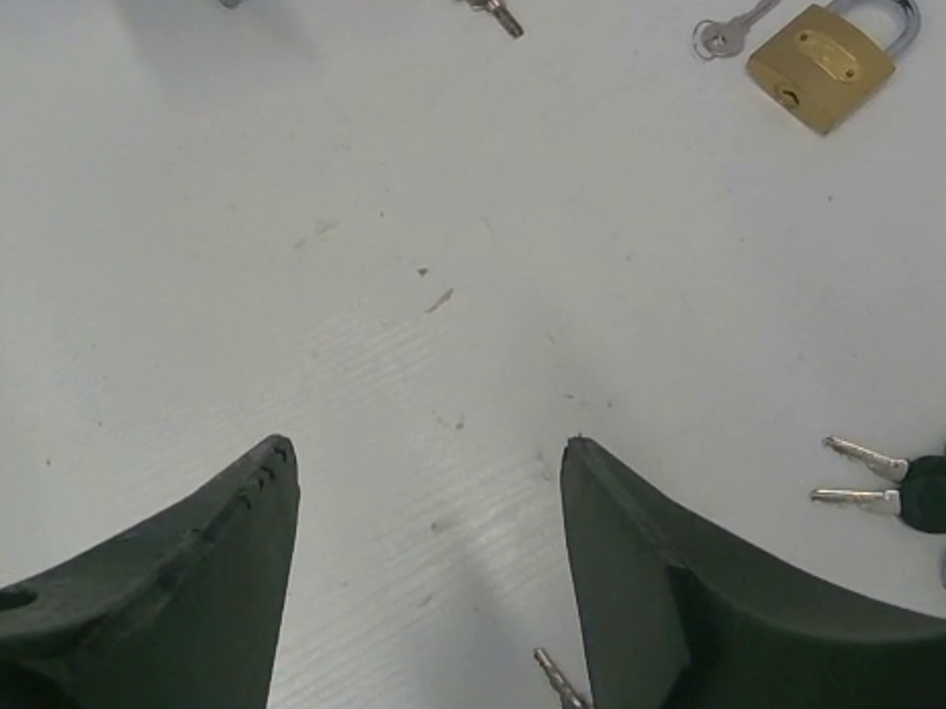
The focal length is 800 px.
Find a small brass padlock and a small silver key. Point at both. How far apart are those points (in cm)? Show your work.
Small brass padlock: at (818, 64), depth ≈ 34.1 cm
Small silver key: at (718, 39), depth ≈ 36.9 cm
Gap across the image ≈ 4.0 cm
Depth gap = 36.9 − 34.1 = 2.8 cm
Total distance = √(gap across the image² + depth gap²) = √(4.0² + 2.8²) = 4.9 cm
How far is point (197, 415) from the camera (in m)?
0.35
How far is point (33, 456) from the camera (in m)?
0.36
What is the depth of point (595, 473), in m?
0.12
